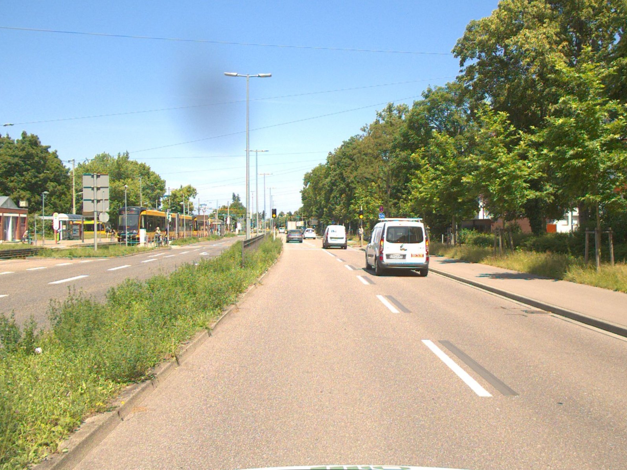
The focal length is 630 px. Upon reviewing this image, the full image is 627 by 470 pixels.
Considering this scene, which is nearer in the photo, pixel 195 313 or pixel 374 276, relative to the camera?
pixel 195 313

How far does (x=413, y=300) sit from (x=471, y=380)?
292 inches

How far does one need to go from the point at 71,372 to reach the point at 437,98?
50.3 metres

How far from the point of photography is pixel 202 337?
837 cm

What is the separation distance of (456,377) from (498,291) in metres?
9.73

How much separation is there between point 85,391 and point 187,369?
165 cm

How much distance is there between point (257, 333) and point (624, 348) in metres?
5.11

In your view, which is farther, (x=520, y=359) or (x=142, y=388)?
(x=520, y=359)

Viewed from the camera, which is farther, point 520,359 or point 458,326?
point 458,326

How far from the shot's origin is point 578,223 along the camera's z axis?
28.3 m

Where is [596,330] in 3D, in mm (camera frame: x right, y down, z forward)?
(4521, 1453, 10016)

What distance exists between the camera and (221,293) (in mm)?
10856

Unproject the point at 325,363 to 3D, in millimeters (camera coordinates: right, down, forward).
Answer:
(141, 1417, 7315)

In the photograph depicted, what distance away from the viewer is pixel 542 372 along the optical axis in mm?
6932

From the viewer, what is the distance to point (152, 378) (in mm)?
5990

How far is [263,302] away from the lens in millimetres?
13031

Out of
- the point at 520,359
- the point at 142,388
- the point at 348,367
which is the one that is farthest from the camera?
the point at 520,359

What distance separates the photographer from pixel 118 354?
5847 mm

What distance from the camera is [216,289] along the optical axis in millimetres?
10868

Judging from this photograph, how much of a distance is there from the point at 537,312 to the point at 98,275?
571 inches

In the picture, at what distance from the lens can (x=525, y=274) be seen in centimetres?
1957

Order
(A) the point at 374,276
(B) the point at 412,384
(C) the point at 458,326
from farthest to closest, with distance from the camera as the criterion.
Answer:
(A) the point at 374,276 > (C) the point at 458,326 > (B) the point at 412,384

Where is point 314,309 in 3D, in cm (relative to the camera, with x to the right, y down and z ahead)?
(2, 136, 1215)
